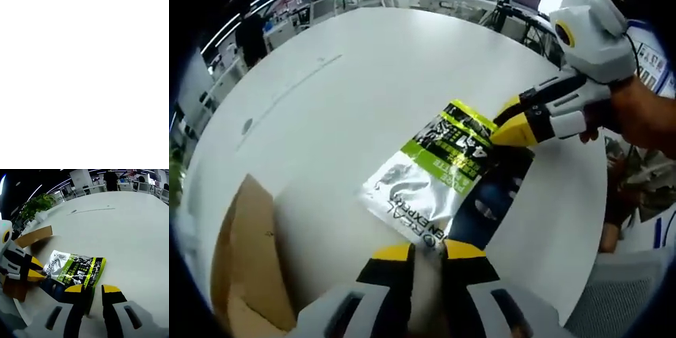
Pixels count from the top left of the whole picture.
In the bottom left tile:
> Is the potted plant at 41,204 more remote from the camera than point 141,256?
Yep.
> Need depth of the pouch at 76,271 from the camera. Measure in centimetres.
Roughly 15.5 centimetres.
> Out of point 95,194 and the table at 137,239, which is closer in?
The table at 137,239.
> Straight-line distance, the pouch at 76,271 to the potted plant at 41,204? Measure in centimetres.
Roughly 69.6 centimetres.
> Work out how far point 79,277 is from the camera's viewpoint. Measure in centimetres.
Roughly 14.4 centimetres.
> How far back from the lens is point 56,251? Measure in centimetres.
Roughly 22.3 centimetres.
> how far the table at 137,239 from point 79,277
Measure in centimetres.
Roughly 16.3 centimetres.
